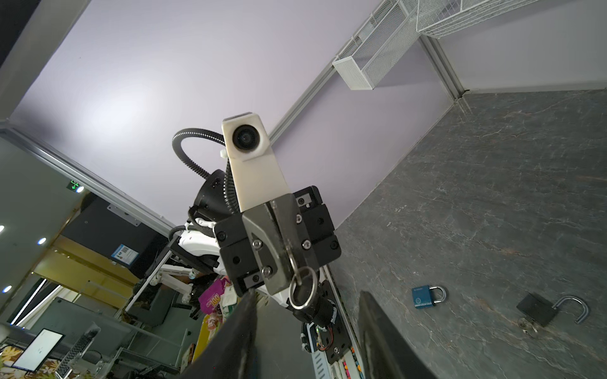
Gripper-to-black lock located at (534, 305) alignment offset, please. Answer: right 0.336 m, then down 0.205 m
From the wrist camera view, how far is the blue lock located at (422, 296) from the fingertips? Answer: approx. 0.440 m
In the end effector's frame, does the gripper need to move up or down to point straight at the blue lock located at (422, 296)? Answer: down
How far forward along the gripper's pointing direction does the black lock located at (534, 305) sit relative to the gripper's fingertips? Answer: approx. 0.137 m
